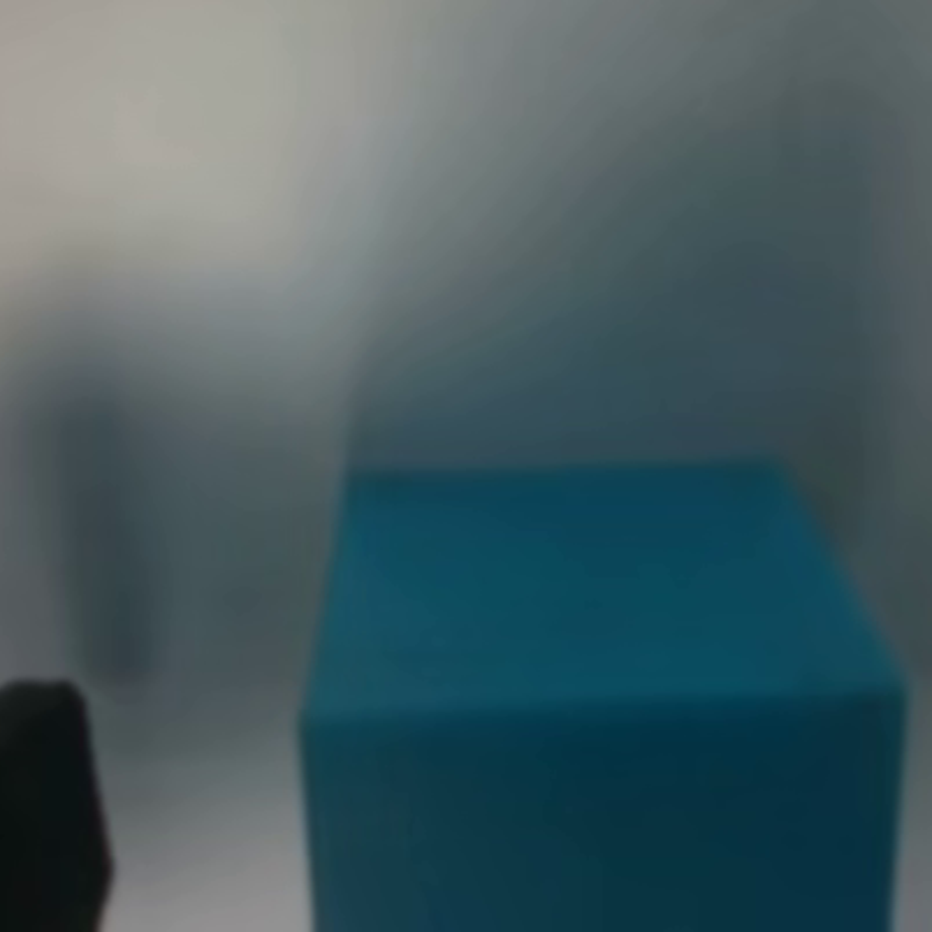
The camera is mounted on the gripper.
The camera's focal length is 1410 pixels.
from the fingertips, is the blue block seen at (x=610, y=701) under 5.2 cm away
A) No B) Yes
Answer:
B
